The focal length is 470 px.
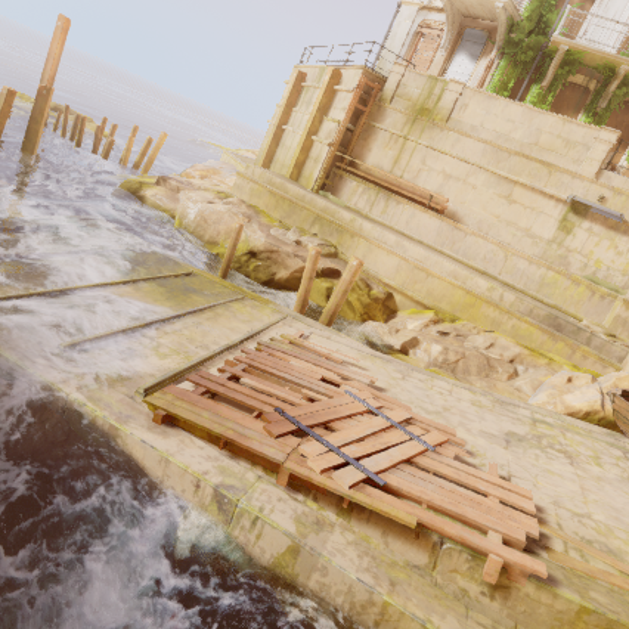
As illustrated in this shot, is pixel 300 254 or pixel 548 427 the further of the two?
pixel 300 254

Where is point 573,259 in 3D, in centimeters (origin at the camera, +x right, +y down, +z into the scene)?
(825, -182, 1486)

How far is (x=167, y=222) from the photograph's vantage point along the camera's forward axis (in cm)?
1703

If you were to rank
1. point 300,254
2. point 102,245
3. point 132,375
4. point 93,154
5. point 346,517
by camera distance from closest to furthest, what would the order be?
point 346,517 < point 132,375 < point 102,245 < point 300,254 < point 93,154

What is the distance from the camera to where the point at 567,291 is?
48.9 ft

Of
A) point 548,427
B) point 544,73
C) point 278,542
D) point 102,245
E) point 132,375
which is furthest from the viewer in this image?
point 544,73

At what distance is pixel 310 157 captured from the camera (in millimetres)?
19195

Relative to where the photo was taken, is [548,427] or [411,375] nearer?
[548,427]

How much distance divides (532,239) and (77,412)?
1417cm

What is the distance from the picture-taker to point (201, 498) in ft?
19.4

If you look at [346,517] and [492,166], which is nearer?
[346,517]

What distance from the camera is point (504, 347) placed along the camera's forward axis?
13327 millimetres

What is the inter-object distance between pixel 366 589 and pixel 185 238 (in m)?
13.4

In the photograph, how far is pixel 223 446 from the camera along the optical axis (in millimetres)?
6440

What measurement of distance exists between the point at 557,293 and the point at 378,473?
11.5m

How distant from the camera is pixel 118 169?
22.6 meters

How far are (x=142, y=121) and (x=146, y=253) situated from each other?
176ft

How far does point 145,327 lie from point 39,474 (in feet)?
11.2

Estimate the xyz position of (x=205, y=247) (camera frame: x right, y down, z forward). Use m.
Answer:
(-3.72, -2.37, 16.08)

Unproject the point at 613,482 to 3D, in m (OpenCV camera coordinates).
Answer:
(5.04, 2.78, 8.23)

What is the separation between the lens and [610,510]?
289 inches

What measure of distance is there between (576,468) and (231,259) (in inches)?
386

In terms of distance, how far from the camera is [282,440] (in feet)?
21.5
